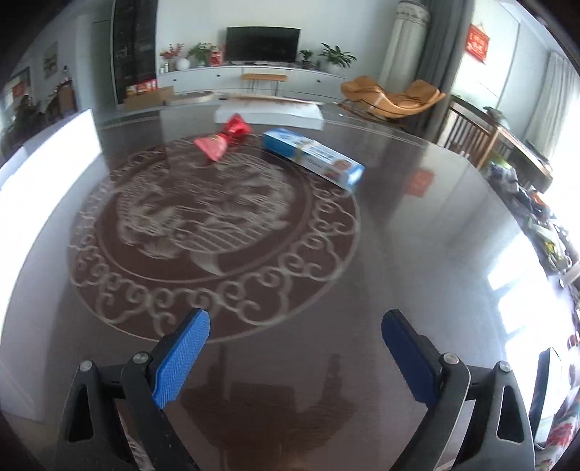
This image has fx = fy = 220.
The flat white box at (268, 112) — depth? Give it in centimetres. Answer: 34.9 centimetres
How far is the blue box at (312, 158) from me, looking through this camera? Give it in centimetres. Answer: 25.7 centimetres
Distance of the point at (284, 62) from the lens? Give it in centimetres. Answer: 201.9 centimetres
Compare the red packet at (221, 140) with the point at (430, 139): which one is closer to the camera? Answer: the red packet at (221, 140)
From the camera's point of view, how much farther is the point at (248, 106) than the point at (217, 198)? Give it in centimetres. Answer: 14.1 centimetres
